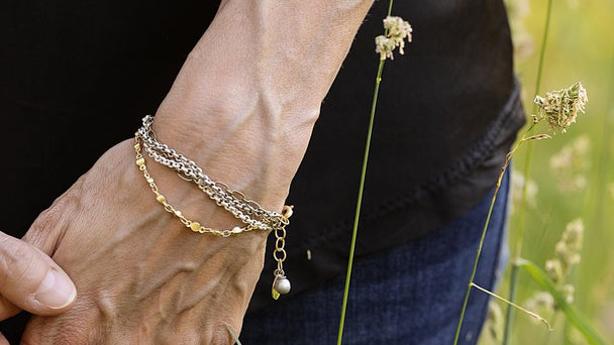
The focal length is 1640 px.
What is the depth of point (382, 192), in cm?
71.2
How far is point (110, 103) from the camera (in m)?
0.697
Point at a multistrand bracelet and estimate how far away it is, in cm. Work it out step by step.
Pixel: (218, 197)
Edge pixels: (134, 135), (290, 281)
Apparent span = √((290 − 134)² + (281 − 135)²) = 214 px
Real span ≈ 8.2 cm
Depth = focal length × real span ÷ apparent span = 1640 × 8.2 ÷ 214 = 62.8 cm
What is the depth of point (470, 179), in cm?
73.7
